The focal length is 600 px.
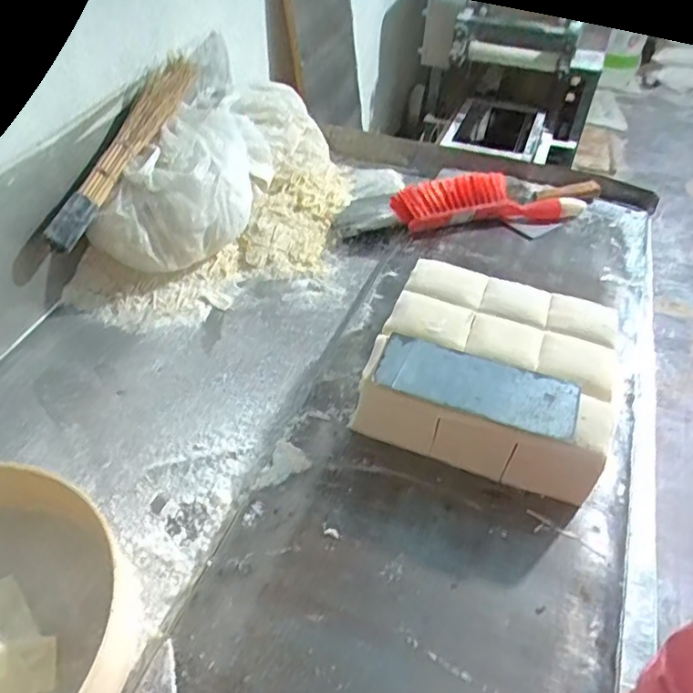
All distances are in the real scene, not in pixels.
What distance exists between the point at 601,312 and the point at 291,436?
39.0 cm

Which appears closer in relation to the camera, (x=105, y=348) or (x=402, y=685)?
(x=402, y=685)

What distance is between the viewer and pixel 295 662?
0.502 m

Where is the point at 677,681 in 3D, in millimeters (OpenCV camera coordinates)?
(168, 170, 302)

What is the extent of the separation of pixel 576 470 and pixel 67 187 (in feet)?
2.351

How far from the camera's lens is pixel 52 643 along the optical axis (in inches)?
20.04

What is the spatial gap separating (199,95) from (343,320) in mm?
550

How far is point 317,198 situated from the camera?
3.337 ft

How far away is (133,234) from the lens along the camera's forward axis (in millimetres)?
824

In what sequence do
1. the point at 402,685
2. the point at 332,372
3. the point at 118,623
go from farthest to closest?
the point at 332,372 → the point at 118,623 → the point at 402,685

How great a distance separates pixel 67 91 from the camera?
2.661ft

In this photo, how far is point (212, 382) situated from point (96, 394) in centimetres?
14.3

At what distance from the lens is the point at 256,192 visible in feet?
3.231

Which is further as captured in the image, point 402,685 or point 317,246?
point 317,246

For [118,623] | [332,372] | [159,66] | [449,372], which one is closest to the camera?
[118,623]

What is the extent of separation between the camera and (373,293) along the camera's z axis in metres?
0.858

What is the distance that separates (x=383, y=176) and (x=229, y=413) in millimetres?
615

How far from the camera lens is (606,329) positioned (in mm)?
700

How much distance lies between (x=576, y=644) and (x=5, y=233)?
0.765m

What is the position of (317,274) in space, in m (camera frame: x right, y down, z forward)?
(-0.045, -0.111, 0.927)

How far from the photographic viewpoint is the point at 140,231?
82.5cm

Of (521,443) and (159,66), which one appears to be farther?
(159,66)

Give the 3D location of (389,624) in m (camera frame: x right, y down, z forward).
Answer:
(0.038, 0.244, 0.525)
